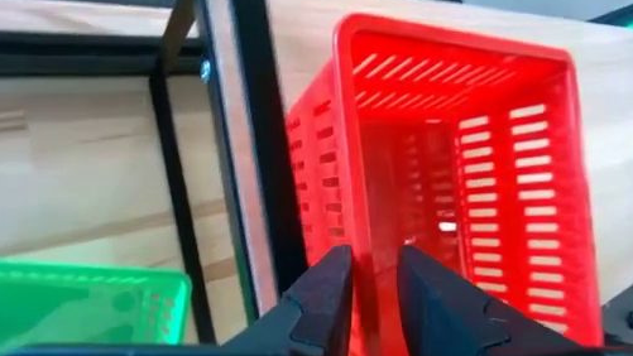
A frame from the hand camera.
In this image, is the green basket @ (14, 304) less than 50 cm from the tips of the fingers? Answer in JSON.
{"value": true}
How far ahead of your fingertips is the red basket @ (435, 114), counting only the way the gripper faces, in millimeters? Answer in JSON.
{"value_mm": 97}
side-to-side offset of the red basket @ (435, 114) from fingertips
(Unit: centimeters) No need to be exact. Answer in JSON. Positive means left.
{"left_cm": -3}
